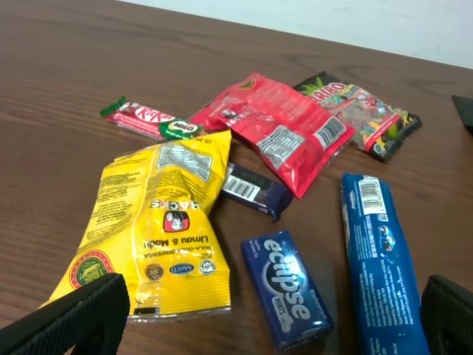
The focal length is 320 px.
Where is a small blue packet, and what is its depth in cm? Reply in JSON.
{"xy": [297, 316], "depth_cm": 20.4}
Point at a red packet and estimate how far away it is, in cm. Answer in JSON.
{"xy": [297, 136], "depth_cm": 31.1}
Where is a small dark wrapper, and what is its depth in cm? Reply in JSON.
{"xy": [248, 187], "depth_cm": 28.0}
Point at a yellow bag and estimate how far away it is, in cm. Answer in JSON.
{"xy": [148, 241], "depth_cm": 20.3}
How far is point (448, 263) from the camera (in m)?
0.27
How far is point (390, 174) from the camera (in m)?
0.34
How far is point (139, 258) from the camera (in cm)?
19.8
